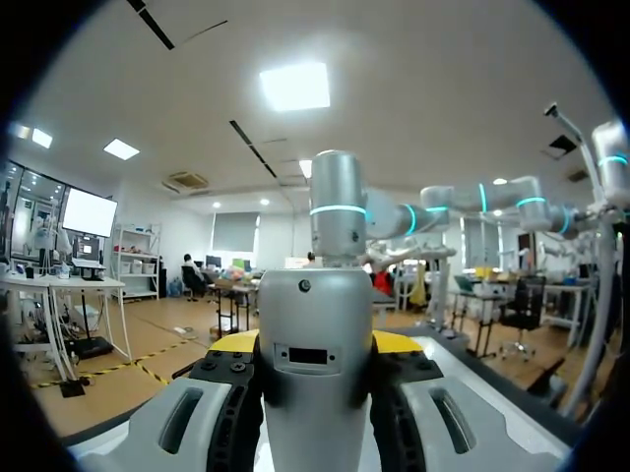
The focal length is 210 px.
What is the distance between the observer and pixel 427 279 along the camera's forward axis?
4.101 m

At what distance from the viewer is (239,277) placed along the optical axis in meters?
2.190

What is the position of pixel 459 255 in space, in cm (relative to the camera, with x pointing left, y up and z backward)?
(-336.2, -28.1, -424.0)

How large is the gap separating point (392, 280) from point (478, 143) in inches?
129.81

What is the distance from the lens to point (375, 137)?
7.891 feet

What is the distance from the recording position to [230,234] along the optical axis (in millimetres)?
5067

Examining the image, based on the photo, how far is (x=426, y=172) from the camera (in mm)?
3160

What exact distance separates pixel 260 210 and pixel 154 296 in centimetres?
346.4

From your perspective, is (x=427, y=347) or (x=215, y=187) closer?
(x=427, y=347)

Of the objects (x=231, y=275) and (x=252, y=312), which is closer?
(x=231, y=275)

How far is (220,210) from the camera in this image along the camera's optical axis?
16.949ft

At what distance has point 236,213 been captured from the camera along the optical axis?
16.898 ft

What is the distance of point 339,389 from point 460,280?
2740 mm

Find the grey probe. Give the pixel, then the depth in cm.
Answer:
(315, 306), 7.3 cm

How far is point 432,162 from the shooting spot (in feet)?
9.214

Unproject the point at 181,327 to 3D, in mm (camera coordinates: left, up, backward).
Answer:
(1952, -1193, -2296)

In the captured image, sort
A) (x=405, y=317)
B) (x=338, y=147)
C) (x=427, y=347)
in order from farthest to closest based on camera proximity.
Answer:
(x=405, y=317) > (x=338, y=147) > (x=427, y=347)

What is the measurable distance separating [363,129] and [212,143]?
2.061 meters
